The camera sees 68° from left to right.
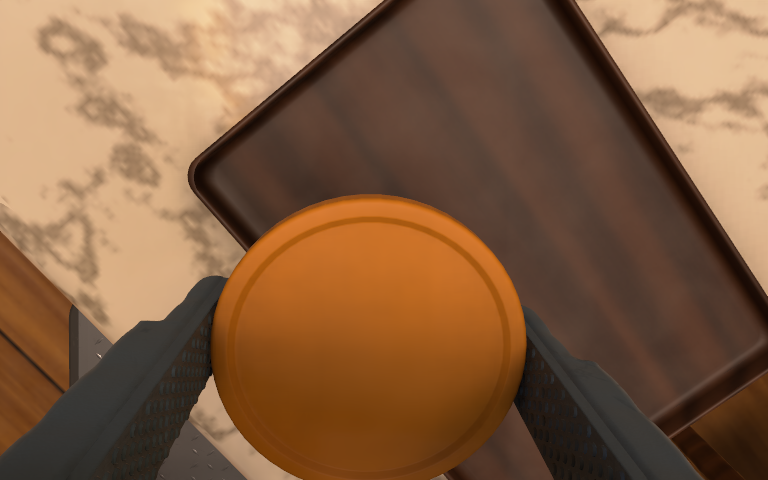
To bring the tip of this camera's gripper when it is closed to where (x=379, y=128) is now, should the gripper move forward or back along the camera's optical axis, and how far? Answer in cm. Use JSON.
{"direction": "forward", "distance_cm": 14.4}

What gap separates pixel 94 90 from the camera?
342mm

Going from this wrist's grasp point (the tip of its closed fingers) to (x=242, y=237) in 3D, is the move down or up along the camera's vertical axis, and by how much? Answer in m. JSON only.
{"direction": "up", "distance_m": 0.031}

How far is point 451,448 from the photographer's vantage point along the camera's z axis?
179 mm

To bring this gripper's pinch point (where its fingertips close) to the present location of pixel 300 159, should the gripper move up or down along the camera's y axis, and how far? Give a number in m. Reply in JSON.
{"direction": "up", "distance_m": 0.079}

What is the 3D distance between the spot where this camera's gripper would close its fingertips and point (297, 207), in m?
0.168

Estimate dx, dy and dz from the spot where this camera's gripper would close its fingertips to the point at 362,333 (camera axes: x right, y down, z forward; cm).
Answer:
(0.0, -0.2, -3.6)

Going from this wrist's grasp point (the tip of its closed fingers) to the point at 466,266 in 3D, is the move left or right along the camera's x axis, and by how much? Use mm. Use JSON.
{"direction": "right", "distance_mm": 30}

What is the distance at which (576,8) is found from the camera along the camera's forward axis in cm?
32.2

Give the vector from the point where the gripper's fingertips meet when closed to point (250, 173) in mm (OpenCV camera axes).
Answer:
(-77, -71, 147)

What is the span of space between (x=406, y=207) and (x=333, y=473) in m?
0.087

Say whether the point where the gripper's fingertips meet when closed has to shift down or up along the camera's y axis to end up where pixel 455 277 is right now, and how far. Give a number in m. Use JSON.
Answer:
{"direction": "up", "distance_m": 0.019}

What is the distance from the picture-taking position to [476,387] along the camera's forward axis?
0.176 meters

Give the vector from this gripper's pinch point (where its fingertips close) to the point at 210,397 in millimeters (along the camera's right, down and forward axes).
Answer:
(-113, 78, 185)

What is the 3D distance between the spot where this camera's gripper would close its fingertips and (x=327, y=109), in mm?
180

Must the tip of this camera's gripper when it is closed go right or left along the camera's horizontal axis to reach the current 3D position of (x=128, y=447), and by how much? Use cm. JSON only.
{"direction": "left", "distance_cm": 4.2}

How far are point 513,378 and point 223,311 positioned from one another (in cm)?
8.9

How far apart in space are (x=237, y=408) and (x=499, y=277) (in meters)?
0.087

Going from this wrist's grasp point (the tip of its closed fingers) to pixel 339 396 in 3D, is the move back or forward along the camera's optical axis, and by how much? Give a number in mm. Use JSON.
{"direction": "back", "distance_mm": 32}

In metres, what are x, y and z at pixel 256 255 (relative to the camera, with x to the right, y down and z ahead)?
(-0.036, 0.004, 0.161)
